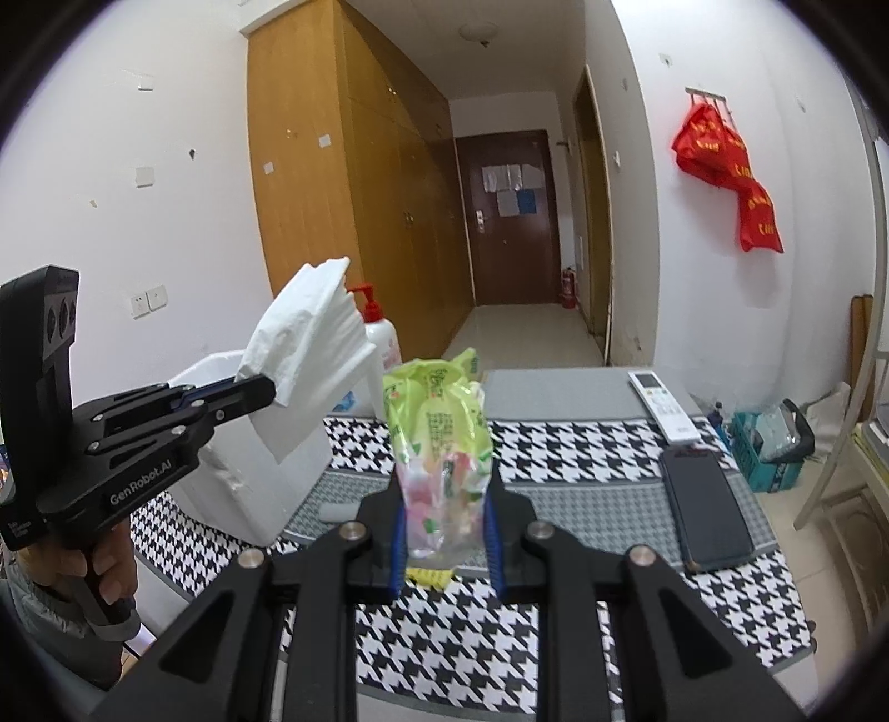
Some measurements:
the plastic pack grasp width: 0.030 m
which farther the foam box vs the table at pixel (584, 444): the table
